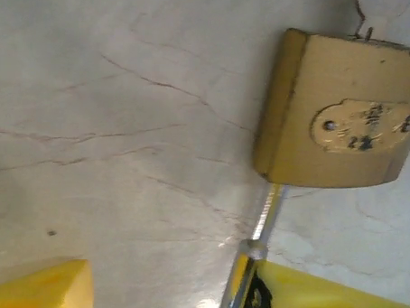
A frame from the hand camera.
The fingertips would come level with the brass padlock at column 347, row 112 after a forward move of 16 mm.
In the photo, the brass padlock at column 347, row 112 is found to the right of the gripper.
